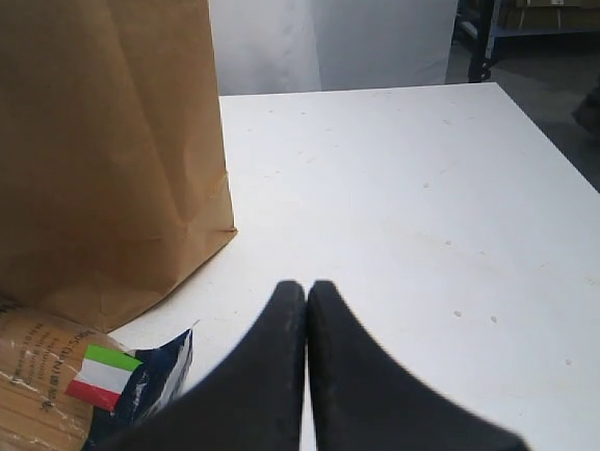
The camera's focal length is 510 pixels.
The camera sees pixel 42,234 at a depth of 13 inches.
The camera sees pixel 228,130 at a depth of 23 inches.
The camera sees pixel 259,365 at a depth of 3 inches.
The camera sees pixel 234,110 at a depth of 25 inches.
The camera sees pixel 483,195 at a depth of 19 inches.
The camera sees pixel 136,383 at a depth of 11 inches.
